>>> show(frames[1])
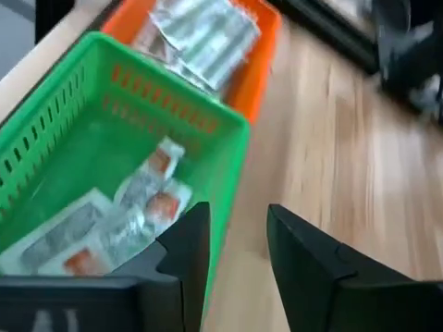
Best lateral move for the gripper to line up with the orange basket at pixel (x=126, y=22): left.
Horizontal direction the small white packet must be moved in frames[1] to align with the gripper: right.
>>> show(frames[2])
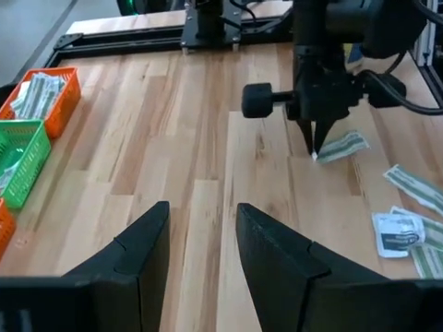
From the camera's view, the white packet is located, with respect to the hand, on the right.
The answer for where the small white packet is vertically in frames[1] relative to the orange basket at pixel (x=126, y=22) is down.
